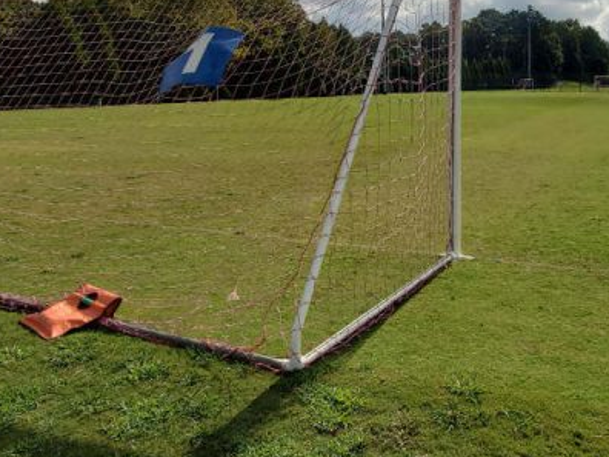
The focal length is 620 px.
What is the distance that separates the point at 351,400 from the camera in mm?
2931

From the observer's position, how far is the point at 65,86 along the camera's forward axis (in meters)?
13.4

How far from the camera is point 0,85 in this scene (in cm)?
1670

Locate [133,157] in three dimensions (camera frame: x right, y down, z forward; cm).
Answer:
(-292, -133, 1182)

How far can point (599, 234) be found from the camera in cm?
526

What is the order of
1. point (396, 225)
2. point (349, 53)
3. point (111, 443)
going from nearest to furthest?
point (111, 443), point (396, 225), point (349, 53)

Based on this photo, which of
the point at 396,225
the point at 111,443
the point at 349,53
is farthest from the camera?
the point at 349,53

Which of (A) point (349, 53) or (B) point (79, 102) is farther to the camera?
(B) point (79, 102)

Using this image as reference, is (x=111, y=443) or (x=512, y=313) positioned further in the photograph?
(x=512, y=313)

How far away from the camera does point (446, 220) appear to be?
547 centimetres

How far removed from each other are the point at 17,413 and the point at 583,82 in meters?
78.8

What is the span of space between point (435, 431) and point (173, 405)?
1.21m

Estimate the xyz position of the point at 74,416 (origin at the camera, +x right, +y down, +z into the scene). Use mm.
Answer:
(-956, 802, 3074)

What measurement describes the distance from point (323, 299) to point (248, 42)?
352 cm

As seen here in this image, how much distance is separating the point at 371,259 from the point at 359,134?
1.85 metres

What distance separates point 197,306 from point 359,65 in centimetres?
468

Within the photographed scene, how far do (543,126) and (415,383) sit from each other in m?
14.7

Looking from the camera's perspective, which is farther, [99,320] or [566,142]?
[566,142]

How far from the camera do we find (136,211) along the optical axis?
7302mm

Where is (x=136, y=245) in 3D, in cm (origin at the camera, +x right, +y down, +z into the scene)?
(-140, 11, 589)

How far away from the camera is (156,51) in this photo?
974 centimetres

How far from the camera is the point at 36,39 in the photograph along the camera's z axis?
13382mm

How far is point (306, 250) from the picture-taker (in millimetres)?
5179
